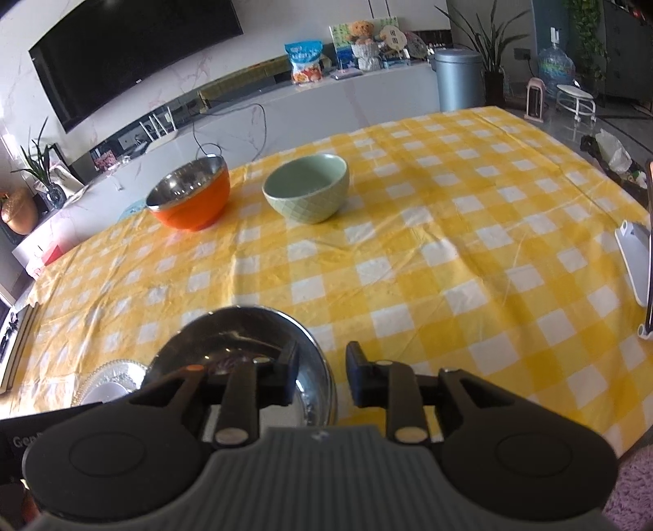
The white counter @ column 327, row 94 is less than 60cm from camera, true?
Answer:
no
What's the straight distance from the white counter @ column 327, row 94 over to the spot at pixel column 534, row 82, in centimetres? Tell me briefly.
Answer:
Just about 121.9cm.
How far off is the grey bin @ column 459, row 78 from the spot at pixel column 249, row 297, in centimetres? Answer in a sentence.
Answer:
I'd say 148.4cm.
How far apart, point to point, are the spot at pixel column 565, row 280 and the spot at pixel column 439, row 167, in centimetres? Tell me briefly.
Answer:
Best guess: 23.2cm.
